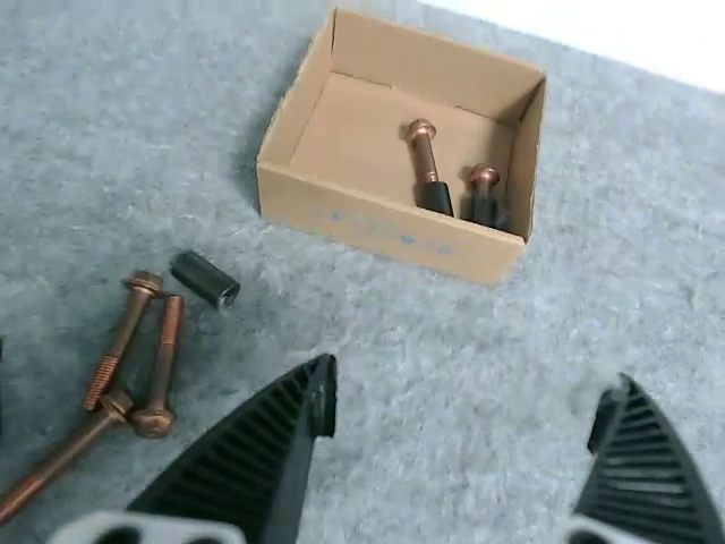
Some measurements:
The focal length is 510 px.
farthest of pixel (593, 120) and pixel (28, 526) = pixel (593, 120)
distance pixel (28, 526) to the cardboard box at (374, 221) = 8.6 in
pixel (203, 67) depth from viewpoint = 14.6 in
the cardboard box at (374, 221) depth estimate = 11.5 in
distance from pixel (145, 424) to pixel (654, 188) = 14.6 in
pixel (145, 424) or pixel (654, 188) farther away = pixel (654, 188)
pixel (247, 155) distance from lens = 13.4 in
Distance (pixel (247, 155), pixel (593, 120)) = 10.7 in
